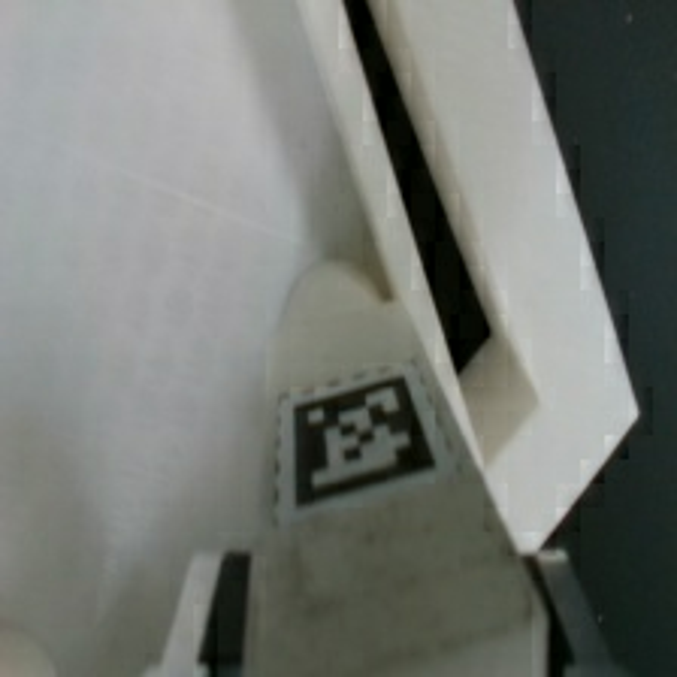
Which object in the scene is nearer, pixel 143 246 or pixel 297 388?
pixel 297 388

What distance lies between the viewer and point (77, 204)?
4.77 inches

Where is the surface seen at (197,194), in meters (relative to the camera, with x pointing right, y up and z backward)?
(-0.038, 0.020, -0.124)

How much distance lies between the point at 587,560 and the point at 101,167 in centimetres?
16.4

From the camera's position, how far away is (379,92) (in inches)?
4.94

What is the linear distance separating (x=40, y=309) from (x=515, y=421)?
0.123 m

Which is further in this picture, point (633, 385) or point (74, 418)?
point (633, 385)

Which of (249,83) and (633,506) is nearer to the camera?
(249,83)

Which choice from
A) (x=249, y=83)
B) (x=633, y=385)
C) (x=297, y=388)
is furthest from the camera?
(x=633, y=385)

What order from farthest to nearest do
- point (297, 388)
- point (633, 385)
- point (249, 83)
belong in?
point (633, 385) → point (249, 83) → point (297, 388)

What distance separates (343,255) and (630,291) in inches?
3.52

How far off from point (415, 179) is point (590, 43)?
2.08 inches

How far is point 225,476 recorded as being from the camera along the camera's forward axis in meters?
0.139

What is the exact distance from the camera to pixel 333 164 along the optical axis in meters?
0.127

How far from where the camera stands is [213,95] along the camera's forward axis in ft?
0.395

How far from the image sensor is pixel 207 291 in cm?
12.9

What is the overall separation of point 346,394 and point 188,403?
0.067 m

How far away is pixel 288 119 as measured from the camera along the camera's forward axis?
0.406 ft

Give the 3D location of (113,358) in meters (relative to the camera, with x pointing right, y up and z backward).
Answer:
(-0.062, -0.004, -0.129)

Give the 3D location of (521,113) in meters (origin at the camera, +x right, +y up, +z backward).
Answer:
(0.039, 0.027, -0.105)

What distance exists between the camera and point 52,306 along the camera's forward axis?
125 millimetres

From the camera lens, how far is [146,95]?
11.9 centimetres

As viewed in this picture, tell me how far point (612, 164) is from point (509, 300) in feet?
0.173
